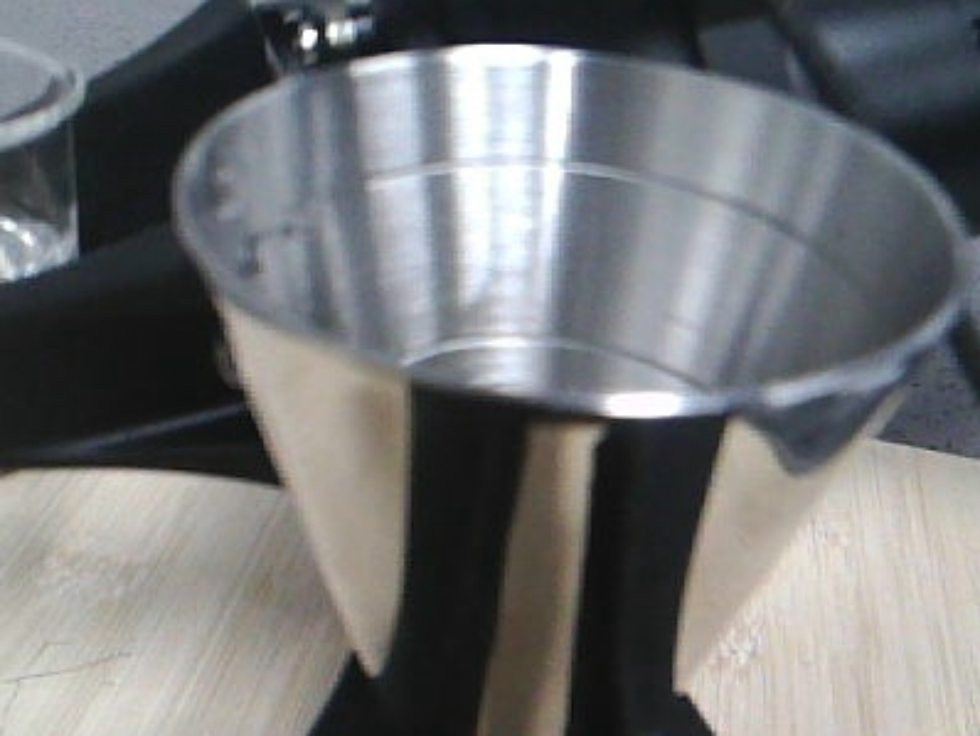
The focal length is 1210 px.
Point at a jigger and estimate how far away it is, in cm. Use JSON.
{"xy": [570, 313], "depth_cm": 12.1}
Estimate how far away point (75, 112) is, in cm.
20.3
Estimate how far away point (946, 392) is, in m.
0.37
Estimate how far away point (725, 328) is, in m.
0.11
